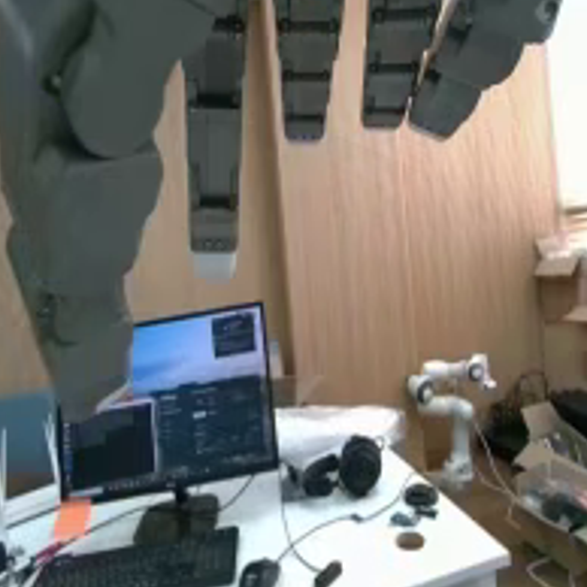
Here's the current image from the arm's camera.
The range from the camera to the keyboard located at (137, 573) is 88 centimetres.
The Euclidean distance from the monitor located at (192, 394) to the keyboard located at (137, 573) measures 32 centimetres.
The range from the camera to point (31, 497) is 127 centimetres.
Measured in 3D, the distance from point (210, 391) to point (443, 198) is 240 centimetres.
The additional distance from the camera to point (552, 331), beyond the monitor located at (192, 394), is 203 centimetres.
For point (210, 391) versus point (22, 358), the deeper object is point (22, 358).
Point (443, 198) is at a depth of 297 centimetres.
